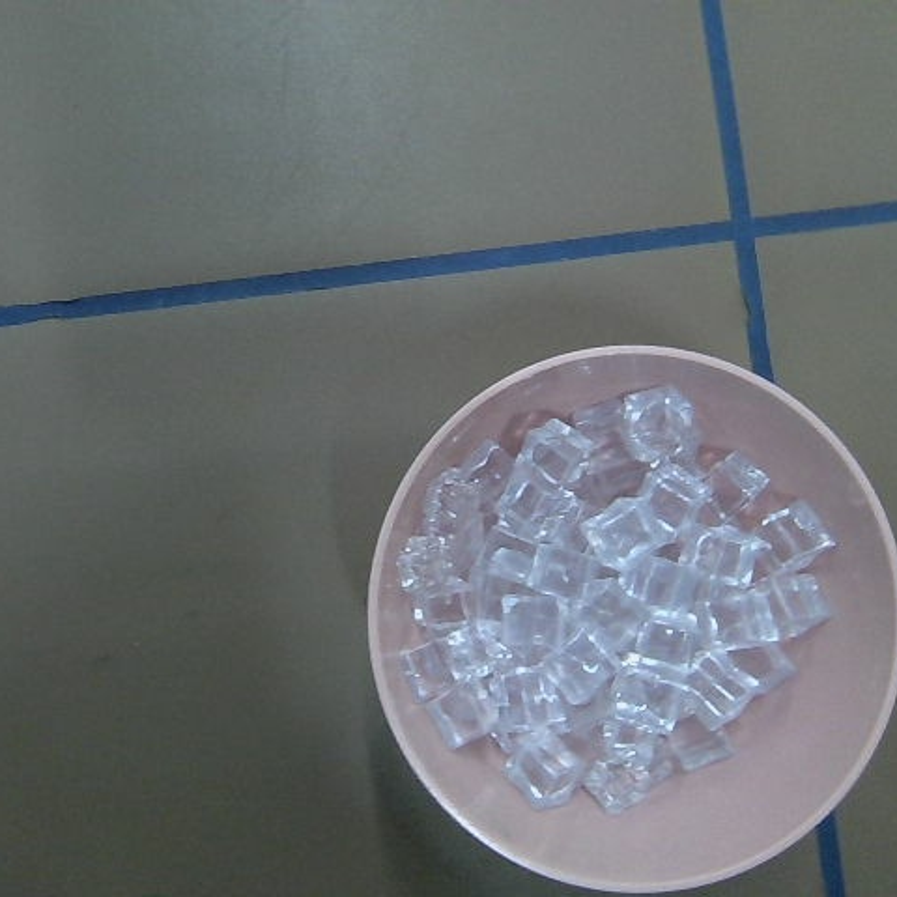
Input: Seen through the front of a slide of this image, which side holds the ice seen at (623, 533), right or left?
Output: Right
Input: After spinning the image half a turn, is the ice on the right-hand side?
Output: No
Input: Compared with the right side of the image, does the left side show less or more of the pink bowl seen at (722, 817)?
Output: Less
